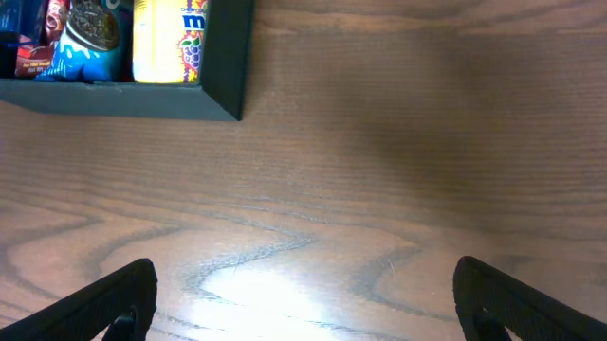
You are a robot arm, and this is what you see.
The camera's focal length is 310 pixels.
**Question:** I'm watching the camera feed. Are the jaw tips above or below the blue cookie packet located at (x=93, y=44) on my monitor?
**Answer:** Below.

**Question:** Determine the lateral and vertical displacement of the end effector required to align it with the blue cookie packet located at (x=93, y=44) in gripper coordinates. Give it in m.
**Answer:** 0.148 m to the left, 0.062 m up.

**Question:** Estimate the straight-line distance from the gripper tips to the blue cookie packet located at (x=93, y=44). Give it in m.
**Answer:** 0.227 m.

